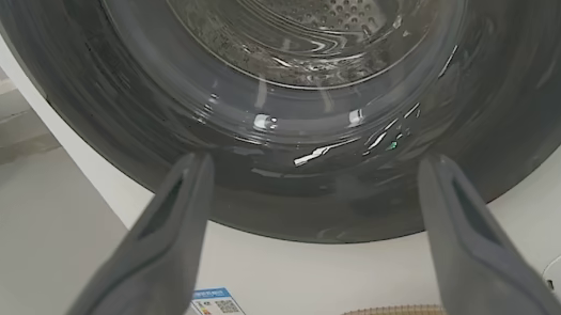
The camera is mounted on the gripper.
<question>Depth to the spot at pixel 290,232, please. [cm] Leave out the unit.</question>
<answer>48.9</answer>
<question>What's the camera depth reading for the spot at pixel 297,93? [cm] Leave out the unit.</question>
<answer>46.5</answer>
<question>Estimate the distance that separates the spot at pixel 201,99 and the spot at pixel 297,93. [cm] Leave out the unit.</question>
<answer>8.6</answer>
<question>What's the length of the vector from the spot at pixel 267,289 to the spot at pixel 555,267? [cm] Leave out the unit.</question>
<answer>29.6</answer>
